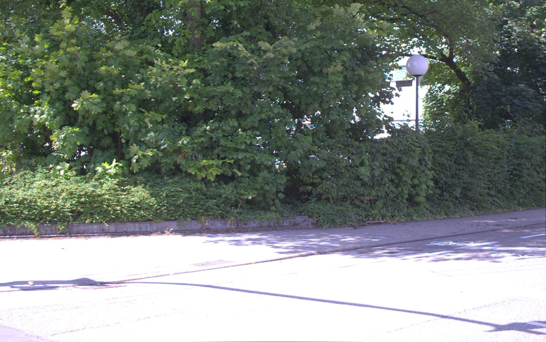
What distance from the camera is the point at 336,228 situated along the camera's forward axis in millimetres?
19736

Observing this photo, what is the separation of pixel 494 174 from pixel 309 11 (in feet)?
21.5

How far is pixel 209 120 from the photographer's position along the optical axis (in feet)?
63.4

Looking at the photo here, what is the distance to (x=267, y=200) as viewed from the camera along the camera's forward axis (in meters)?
19.7

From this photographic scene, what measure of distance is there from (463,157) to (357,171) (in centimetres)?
424

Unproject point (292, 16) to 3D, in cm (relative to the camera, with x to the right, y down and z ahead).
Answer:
(44, -301, 1957)

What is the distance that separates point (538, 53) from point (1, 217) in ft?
58.8

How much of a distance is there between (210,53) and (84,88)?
319 cm

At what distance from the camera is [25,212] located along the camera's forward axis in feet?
57.2

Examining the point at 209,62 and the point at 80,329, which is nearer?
the point at 80,329

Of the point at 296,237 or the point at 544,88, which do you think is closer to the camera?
the point at 296,237

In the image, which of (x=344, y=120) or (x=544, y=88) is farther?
(x=544, y=88)

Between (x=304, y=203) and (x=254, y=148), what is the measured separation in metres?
1.90

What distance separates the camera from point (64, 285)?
12438 mm

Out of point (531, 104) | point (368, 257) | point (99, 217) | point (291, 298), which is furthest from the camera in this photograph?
point (531, 104)

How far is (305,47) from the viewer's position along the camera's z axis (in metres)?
18.8

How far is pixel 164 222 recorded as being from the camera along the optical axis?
1827cm

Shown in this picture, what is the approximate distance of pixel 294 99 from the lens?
68.8 ft

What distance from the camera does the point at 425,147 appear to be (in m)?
21.9

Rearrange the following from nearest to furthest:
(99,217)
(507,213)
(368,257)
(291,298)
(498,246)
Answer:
1. (291,298)
2. (368,257)
3. (498,246)
4. (99,217)
5. (507,213)

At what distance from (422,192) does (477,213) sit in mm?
2307

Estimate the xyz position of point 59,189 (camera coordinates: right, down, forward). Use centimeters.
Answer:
(-385, 39, 1772)

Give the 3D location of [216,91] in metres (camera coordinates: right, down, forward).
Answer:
(-1.05, -1.44, 18.68)
